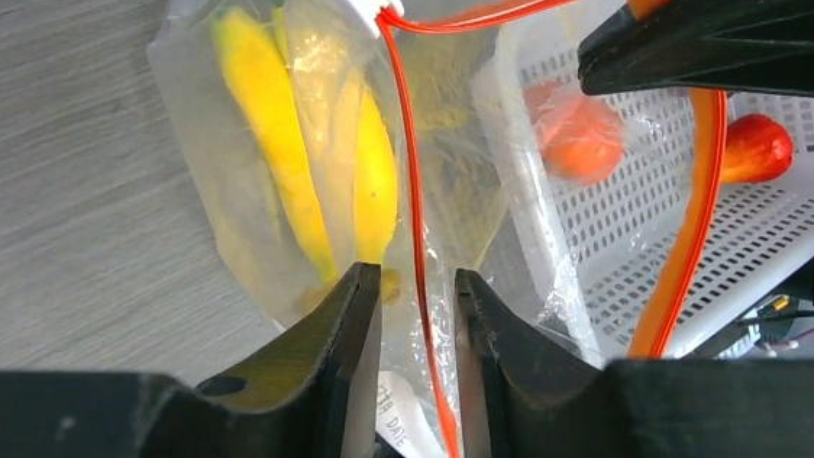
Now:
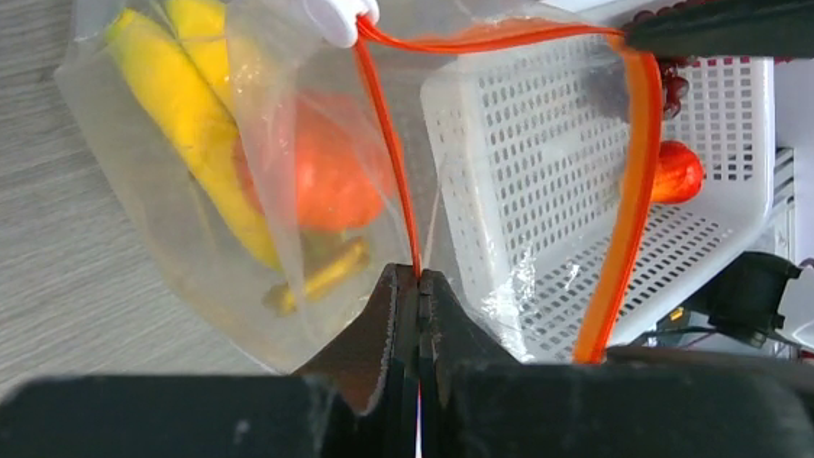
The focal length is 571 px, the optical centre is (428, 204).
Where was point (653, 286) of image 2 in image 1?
[742, 270]
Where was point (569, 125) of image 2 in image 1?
[636, 107]
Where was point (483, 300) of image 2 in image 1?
[546, 297]
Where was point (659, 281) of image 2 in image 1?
[749, 265]
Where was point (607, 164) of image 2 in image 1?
[682, 146]
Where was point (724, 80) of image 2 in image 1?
hidden
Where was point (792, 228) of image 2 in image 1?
out of view
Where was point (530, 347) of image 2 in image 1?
[607, 339]
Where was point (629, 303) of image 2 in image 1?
[715, 289]
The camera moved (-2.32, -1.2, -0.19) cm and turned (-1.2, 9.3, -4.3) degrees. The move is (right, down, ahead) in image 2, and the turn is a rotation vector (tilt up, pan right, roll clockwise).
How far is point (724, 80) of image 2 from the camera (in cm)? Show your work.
Same point in image 1: hidden, so can't triangulate
Estimated depth ≈ 52.7 cm
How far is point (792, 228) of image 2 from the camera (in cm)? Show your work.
Same point in image 1: out of view, so can't triangulate
Estimated depth ≈ 83.3 cm
